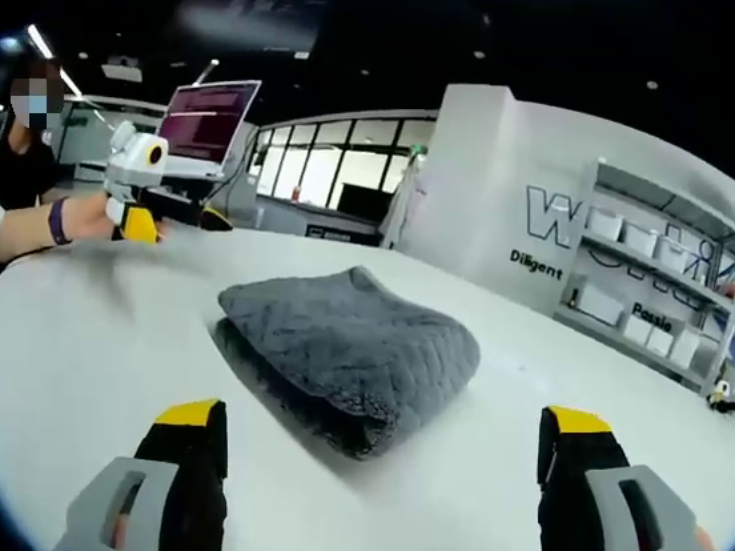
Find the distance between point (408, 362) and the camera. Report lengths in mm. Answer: Approximately 160 mm
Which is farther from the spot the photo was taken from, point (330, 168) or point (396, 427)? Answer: Point (330, 168)
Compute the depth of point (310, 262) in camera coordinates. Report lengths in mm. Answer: Approximately 561 mm
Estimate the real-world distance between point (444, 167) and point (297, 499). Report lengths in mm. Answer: Approximately 2859 mm
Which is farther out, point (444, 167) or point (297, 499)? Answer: Point (444, 167)
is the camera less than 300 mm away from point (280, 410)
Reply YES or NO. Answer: YES
